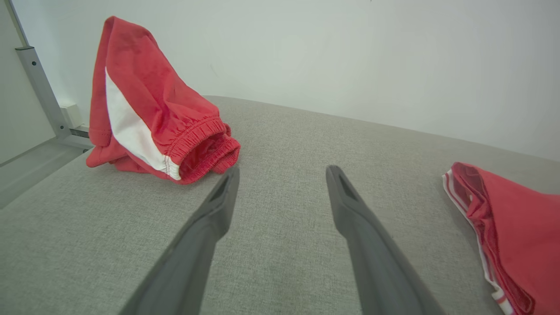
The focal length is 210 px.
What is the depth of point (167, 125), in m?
0.22
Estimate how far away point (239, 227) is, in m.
0.21
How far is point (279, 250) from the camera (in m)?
0.20
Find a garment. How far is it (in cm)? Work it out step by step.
Position in the image: (160, 134)
Edges: (92, 90), (218, 113)
Span in the image = sqrt((218 - 92)**2 + (113 - 90)**2) = 128 px
Physical span ~ 13.7 cm
Depth = focal length * physical span / span in the image = 210 * 13.7 / 128 = 22.5 cm
